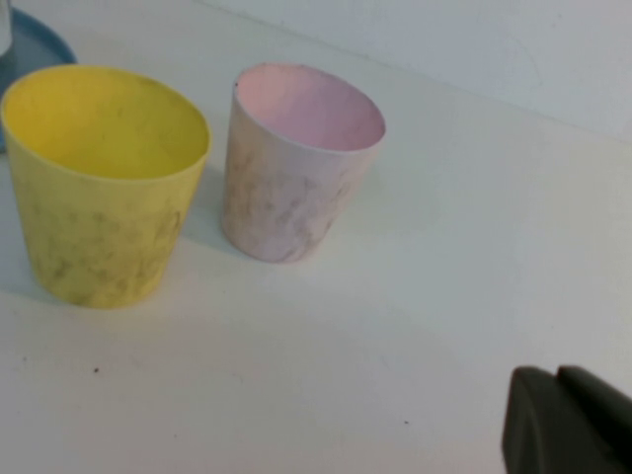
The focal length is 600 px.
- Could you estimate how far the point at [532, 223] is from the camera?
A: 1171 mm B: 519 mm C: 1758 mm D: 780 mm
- B
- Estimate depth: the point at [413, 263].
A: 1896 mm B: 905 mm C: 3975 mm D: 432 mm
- D
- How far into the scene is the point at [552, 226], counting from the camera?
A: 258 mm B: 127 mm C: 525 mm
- C
